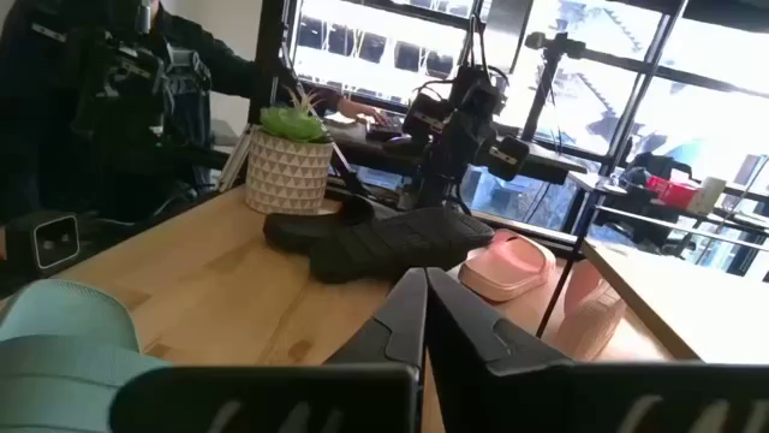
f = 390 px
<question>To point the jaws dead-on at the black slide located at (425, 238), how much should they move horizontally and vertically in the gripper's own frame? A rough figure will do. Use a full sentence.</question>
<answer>The in-plane displacement from the gripper axis to the black slide located at (425, 238) amounts to 3 cm right and 15 cm down.</answer>
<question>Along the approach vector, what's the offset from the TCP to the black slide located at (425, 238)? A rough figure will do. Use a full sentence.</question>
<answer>The forward distance from the fingertips along the approach axis to the black slide located at (425, 238) is 38 cm.</answer>
